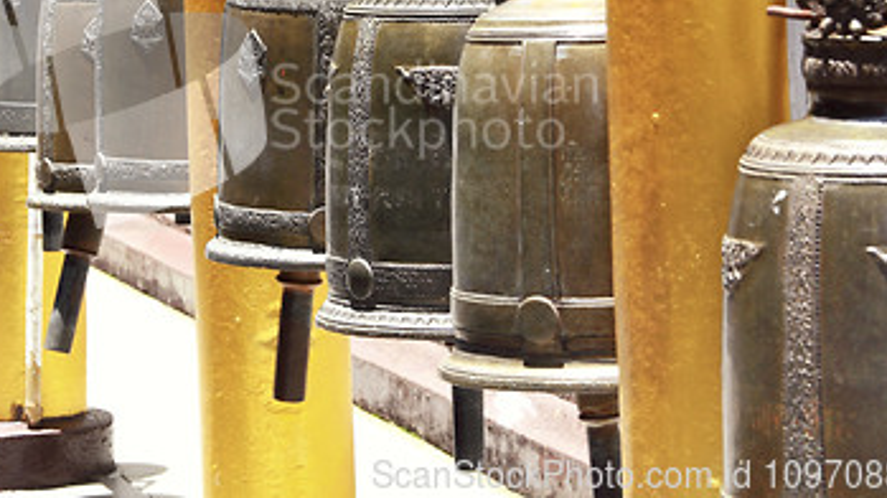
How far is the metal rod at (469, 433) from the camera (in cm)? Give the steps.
Opposite edges: (467, 388), (469, 470)
Actual span ≈ 11.3 cm
Span in pixels = √((469 - 467)² + (470 - 388)²) = 82 px
Focal length ≈ 3720 px
Depth = focal length · actual span / span in pixels = 3720 · 11.3 / 82 = 512.6 cm
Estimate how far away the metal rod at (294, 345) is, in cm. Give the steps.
Opposite edges: (299, 271), (294, 403)
Actual span ≈ 20.0 cm
Span in pixels = √((299 - 294)² + (403 - 271)²) = 132 px
Depth = focal length · actual span / span in pixels = 3720 · 20.0 / 132 = 563.6 cm
